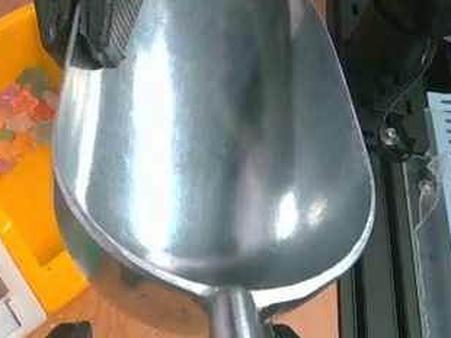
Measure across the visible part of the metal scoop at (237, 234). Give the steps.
True size ≈ 5.1 cm
Edge pixels: (54, 201), (357, 257)
Size in the image = √((357 − 54)² + (257 − 201)²) = 308 px
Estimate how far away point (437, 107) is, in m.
0.504
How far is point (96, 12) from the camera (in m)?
0.118
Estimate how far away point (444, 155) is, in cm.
47.4
